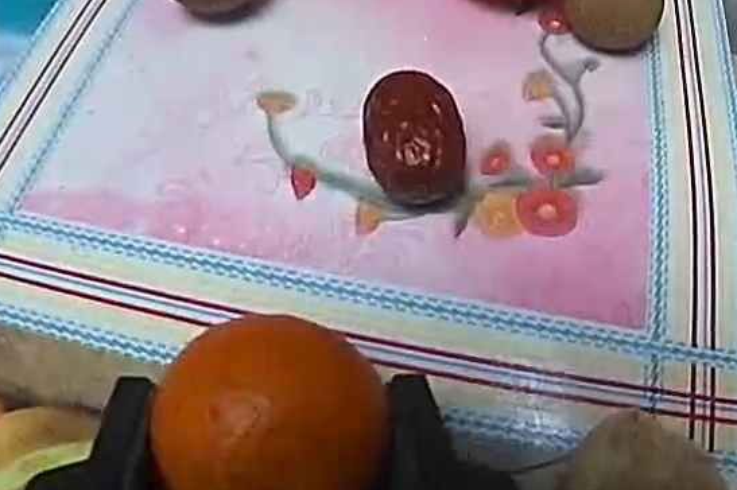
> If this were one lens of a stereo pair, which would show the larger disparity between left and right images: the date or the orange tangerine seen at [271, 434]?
the orange tangerine
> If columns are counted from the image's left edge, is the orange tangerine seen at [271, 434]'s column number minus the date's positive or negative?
negative
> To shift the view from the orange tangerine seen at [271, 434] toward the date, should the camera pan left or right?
right
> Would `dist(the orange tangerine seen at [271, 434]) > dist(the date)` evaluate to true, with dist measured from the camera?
no
